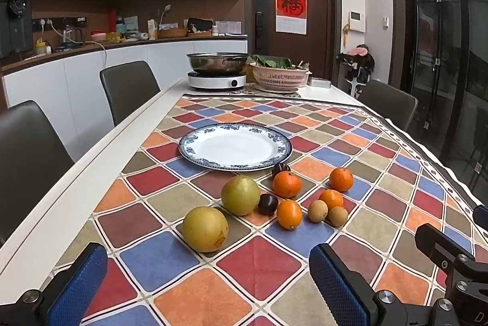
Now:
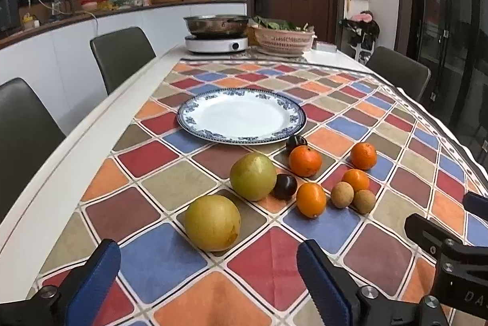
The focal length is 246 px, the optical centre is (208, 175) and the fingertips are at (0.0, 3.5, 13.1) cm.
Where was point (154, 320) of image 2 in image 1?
[153, 304]
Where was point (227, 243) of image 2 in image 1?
[216, 244]
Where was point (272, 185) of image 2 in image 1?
[256, 202]
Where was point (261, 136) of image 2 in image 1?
[251, 164]
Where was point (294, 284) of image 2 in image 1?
[273, 280]
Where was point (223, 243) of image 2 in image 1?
[213, 244]
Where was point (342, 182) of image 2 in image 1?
[317, 201]
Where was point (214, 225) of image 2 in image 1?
[206, 229]
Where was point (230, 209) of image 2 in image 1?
[219, 217]
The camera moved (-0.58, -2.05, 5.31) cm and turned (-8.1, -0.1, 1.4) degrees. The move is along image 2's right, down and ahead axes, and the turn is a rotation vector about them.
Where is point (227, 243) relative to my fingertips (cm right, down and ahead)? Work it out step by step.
In image 1: (216, 244)
Lens distortion: small
Without the rotation = (216, 244) rotated by (8.1, 0.1, -1.4) degrees = (217, 207)
Parallax in y = 207 - 243 = -36 px
Pixels from centre = 207 - 175 = 32 px
Depth = (focal length × move down - pixels from centre × move ahead) / parallax = (246 × (-2.05) - 32 × 5.31) / (-36) = (-504.3 - 169.92) / (-36) = -674.22 / (-36) = 18.7 cm
Right of the camera = (x - centre x) × depth / focal length = (227 - 208) × 18.7 / 246 = 1.4 cm
Down from the camera = (y - centre y) × depth / focal length = (243 - 175) × 18.7 / 246 = 5.2 cm
Offset = (right, down, depth) - fingertips = (1.4, 5.2, 18.7) - (0.0, 3.5, 13.1) = (1.4, 1.7, 5.6) cm
Would closing now pinch that exact spot? no
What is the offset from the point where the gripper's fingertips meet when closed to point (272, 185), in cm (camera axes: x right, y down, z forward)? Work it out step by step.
In image 1: (256, 202)
Lens distortion: small
Without the rotation = (256, 202) rotated by (8.1, 0.1, -1.4) degrees = (256, 166)
Parallax in y = 166 - 185 = -19 px
Pixels from centre = 166 - 175 = -9 px
Depth = (focal length × move down - pixels from centre × move ahead) / parallax = (246 × (-2.05) - (-9) × 5.31) / (-19) = (-504.3 - (-47.79)) / (-19) = -456.51 / (-19) = 24.0 cm
Right of the camera ≈ 6.4 cm
Down from the camera ≈ 1.0 cm
Offset = (right, down, depth) - fingertips = (6.4, 1.0, 24.0) - (0.0, 3.5, 13.1) = (6.4, -2.5, 10.9) cm
Would closing now pinch that exact spot? no
